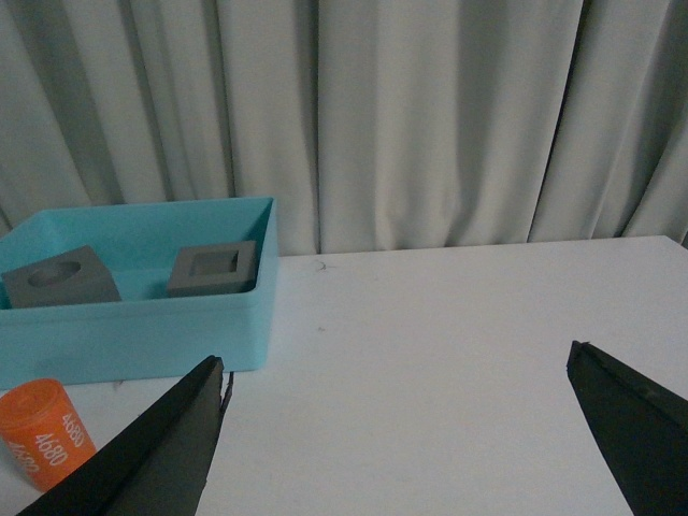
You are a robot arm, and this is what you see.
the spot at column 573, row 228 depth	64.8 cm
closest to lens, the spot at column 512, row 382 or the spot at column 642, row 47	the spot at column 512, row 382
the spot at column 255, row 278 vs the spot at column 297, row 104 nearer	the spot at column 255, row 278
